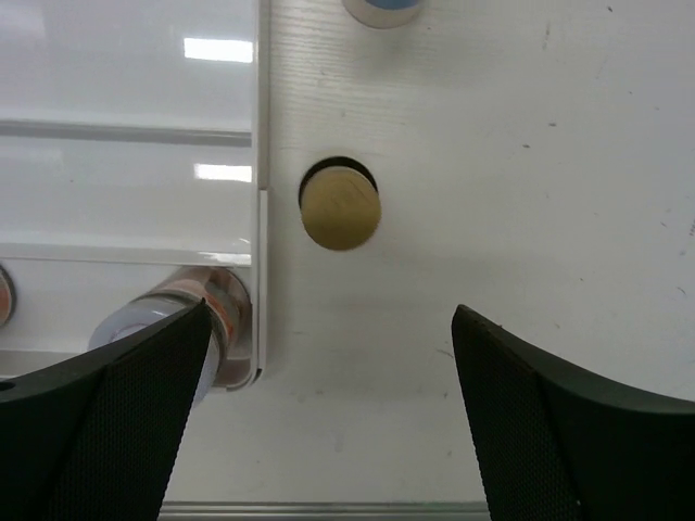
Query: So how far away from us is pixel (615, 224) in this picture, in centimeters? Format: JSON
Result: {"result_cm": 30.6}
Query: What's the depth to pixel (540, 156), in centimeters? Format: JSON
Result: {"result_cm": 29.1}
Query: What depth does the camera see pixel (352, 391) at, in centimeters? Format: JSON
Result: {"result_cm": 33.3}
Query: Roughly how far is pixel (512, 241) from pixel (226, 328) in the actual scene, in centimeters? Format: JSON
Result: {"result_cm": 20.6}
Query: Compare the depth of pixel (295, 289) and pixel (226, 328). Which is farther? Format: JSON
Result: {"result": "pixel (295, 289)"}
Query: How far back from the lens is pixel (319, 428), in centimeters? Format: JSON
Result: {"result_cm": 34.1}
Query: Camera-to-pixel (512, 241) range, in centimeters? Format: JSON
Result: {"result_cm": 30.6}
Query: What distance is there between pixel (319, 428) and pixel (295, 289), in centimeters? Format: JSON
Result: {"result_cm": 11.9}
